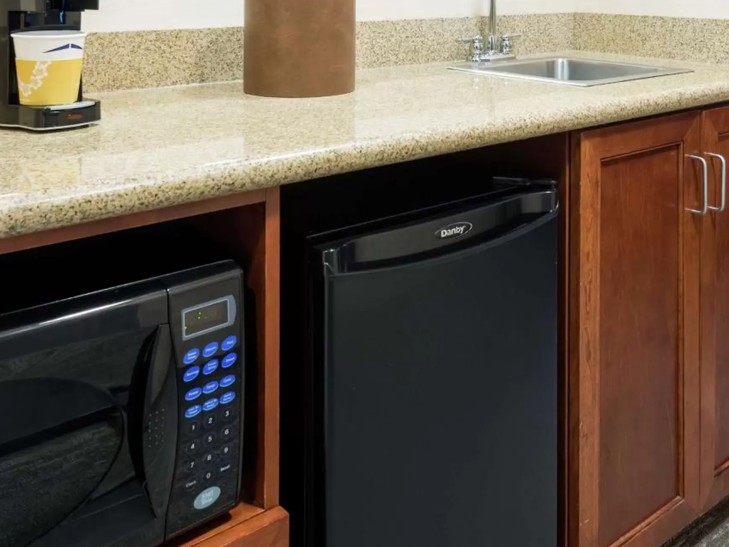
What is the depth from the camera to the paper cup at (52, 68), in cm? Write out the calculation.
Edge pixels: (48, 29), (48, 106)
True size across the view ~ 10.0 cm
Apparent size = 106 - 29 = 77 px
Focal length ~ 930 px
Distance from the camera = focal length * true size / apparent size = 930 * 10.0 / 77 = 120.8 cm
